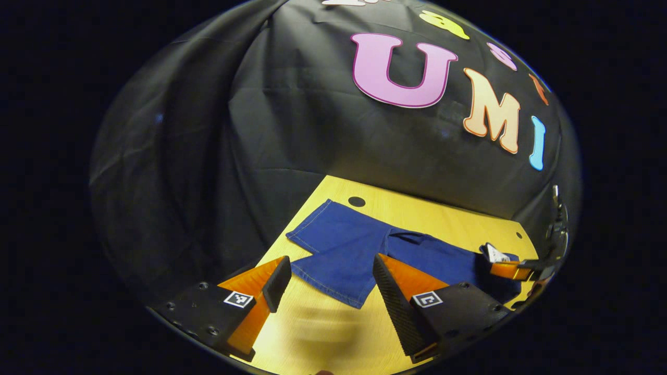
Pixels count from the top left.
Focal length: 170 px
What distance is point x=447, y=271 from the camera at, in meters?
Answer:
It's about 0.280 m away.
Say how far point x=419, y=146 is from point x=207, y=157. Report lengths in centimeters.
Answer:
Close to 69.0 cm.
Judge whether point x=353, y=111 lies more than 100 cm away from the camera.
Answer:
No.
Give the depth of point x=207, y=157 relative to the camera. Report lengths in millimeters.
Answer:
Estimated at 430 mm.
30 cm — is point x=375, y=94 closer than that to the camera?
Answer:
No.
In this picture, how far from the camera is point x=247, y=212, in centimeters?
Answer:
Its depth is about 66.3 cm.
